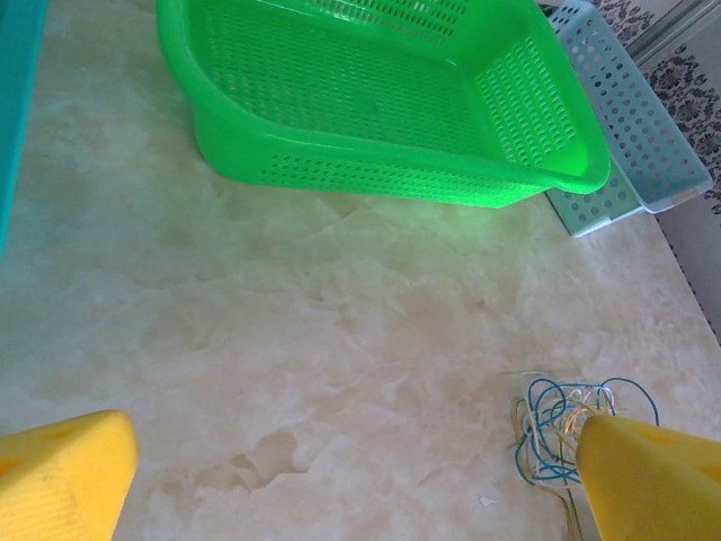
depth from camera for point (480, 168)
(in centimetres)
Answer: 29.4
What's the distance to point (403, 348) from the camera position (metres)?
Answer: 0.328
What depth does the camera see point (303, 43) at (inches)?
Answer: 15.9
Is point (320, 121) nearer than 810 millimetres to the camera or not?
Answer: Yep.
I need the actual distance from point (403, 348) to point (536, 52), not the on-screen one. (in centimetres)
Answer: 33.5
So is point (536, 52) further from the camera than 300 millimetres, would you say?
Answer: Yep.
